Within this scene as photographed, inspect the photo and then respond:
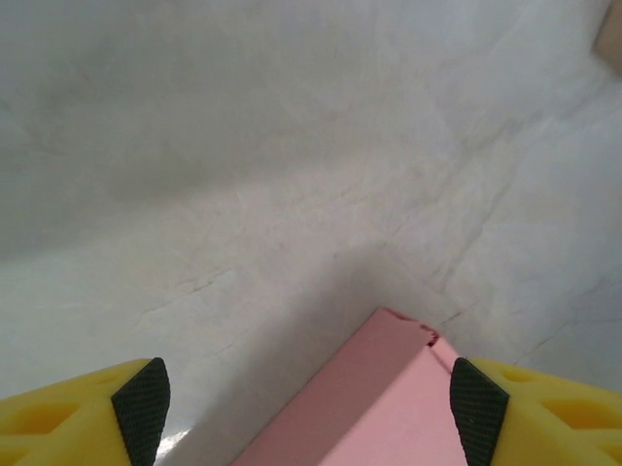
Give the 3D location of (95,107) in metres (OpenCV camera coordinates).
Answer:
(-0.070, -0.043, 0.126)

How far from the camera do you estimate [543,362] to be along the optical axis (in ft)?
0.715

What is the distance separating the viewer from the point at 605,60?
20.2 cm

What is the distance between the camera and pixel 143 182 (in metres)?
0.134

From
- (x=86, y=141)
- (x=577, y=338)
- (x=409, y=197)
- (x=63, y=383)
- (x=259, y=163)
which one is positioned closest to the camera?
(x=63, y=383)

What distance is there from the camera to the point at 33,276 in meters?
0.126

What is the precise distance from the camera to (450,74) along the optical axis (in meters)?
0.173

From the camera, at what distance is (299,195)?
0.155 meters

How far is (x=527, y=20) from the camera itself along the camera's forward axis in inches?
7.25

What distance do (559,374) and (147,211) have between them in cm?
24.3

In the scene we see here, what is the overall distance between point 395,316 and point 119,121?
13.2 cm

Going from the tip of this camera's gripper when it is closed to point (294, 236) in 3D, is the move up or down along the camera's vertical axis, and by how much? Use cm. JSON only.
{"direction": "up", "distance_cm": 3.4}

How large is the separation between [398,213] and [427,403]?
0.079 metres

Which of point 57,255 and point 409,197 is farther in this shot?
point 409,197

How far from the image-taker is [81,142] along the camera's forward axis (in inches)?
4.97

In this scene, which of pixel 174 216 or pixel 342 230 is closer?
pixel 174 216

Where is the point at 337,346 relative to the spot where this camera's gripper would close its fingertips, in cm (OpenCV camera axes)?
(1.4, 1.5, 7.7)

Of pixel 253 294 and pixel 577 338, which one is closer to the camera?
pixel 253 294

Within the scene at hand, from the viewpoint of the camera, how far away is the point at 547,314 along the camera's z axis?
21.4cm

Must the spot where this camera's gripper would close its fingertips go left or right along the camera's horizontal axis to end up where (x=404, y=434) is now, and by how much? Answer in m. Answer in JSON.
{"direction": "right", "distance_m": 0.037}

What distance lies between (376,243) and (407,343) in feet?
0.148

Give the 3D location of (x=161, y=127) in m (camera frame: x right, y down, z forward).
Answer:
(-0.051, -0.038, 0.134)

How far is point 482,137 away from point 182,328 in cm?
16.1

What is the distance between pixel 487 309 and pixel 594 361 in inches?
3.92

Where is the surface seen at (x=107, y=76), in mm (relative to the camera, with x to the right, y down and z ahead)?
(-66, -53, 127)

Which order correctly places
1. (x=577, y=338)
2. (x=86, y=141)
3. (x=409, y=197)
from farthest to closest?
(x=577, y=338)
(x=409, y=197)
(x=86, y=141)

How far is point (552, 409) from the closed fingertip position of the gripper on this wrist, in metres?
0.050
